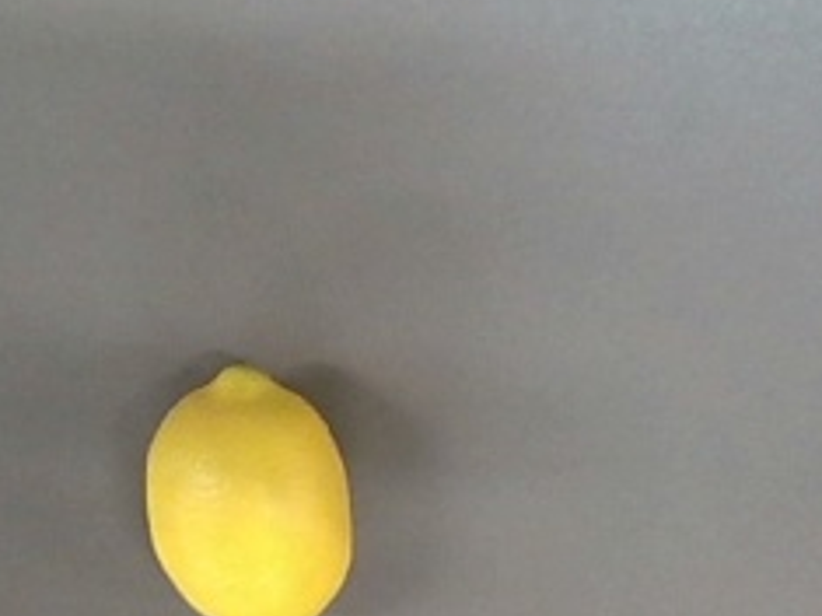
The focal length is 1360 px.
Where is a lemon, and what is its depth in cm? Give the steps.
Location: (246, 488)
Edge pixels: (148, 502), (348, 502)
Size in pixels = 348 - 148 = 200 px
Physical size ≈ 6.3 cm
Depth = focal length · physical size / size in pixels = 1360 · 6.3 / 200 = 42.8 cm
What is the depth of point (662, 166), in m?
0.431
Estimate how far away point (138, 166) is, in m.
0.436
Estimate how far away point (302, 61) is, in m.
0.423
